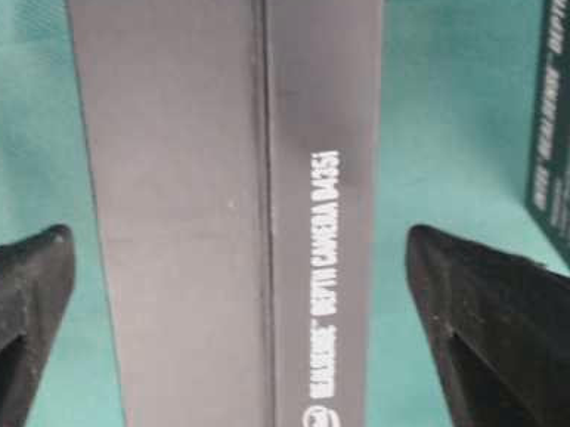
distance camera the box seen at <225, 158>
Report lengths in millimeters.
167 mm.

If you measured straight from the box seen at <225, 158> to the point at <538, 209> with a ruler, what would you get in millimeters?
149 mm.

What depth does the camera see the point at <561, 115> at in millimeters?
261 mm.

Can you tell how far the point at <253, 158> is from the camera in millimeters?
168 mm.

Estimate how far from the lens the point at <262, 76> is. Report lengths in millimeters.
160 mm.

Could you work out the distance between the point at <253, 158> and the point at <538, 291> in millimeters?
60 mm.

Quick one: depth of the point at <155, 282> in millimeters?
177 mm.

